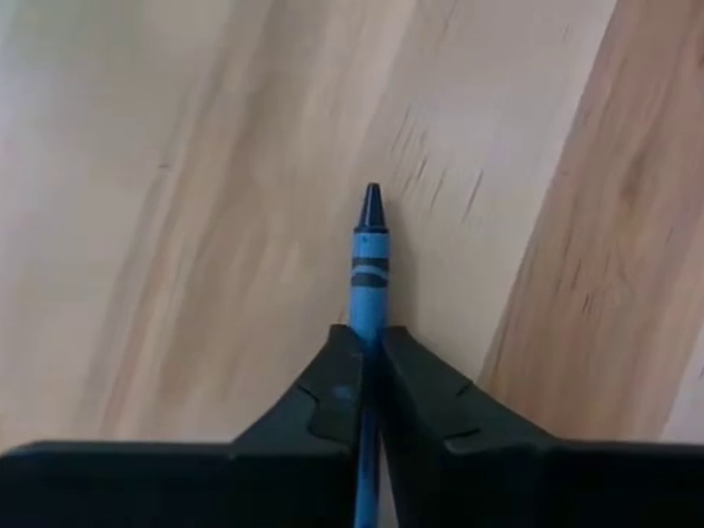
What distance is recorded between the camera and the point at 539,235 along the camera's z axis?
0.329 feet

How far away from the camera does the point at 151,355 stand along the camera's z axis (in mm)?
100

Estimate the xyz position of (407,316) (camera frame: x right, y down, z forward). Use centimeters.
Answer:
(1.1, 1.1, 10.0)

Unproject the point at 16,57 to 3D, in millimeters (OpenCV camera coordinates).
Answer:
(-72, -45, 98)

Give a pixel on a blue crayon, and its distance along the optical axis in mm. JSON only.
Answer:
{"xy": [367, 264], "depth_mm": 95}

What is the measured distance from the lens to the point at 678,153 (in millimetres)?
100

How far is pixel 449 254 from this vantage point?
0.10 m

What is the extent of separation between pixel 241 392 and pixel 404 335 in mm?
37

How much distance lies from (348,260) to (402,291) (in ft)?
0.04

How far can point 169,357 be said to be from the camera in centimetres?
10.0

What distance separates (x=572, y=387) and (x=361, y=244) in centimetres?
5.4

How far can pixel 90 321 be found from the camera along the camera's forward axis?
99 mm

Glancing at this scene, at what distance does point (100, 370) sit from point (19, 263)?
2.9 centimetres

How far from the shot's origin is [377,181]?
3.92 inches

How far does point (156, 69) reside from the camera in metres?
0.10
